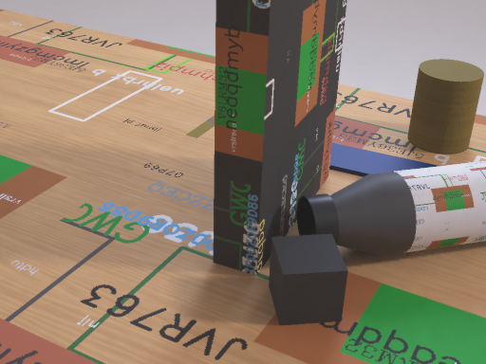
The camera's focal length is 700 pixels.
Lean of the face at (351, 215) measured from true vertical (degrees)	37
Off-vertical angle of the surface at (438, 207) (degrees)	35
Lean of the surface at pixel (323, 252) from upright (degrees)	90
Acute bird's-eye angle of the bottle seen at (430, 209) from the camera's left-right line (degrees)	15
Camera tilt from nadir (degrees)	60
